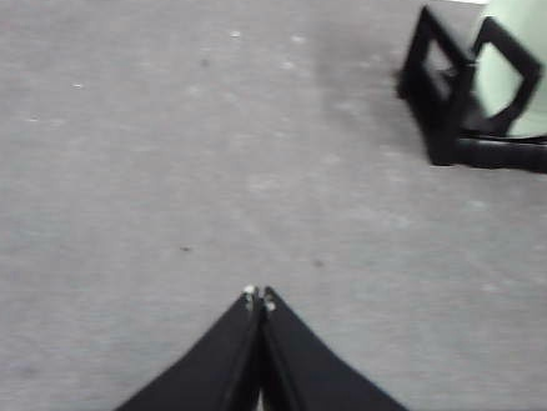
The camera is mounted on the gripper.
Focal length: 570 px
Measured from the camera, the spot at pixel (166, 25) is 0.556 meters away.
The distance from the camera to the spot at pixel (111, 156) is 0.366 meters.
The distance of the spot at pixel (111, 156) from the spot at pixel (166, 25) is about 0.240 meters.
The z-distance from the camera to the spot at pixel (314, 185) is 0.374 meters.
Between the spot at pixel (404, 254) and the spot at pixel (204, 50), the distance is 0.292 meters.
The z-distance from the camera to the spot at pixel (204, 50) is 0.521 meters.
